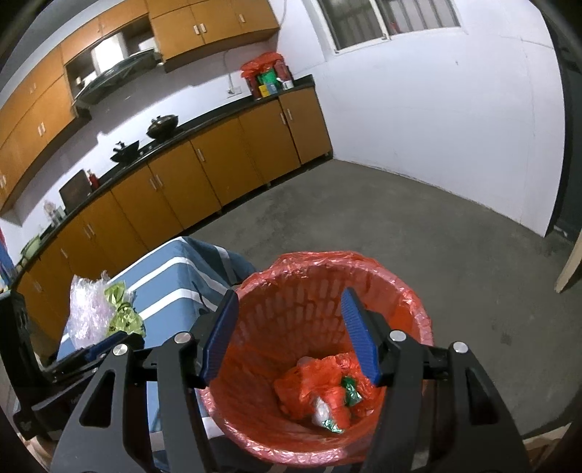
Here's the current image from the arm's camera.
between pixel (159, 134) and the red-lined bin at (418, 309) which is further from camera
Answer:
Pixel (159, 134)
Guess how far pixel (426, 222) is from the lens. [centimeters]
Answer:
Approximately 100.7 cm
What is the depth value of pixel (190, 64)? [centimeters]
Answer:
Approximately 155.5 cm
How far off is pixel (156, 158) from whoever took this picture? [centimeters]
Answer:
Approximately 139.7 cm
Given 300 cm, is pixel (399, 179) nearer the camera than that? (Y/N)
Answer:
Y
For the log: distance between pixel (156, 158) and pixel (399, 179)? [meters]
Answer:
Approximately 1.792 m
